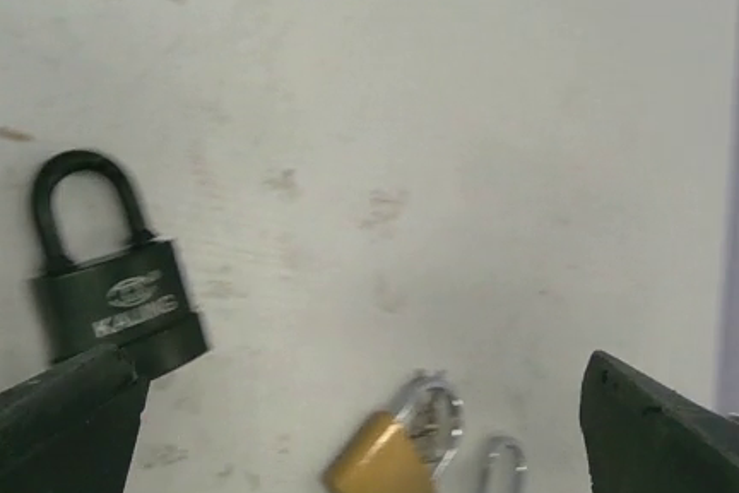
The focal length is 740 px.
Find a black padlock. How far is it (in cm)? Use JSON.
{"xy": [108, 298], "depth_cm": 26.6}
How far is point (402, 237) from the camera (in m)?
0.414
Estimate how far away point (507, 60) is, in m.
0.480
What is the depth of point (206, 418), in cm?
32.7
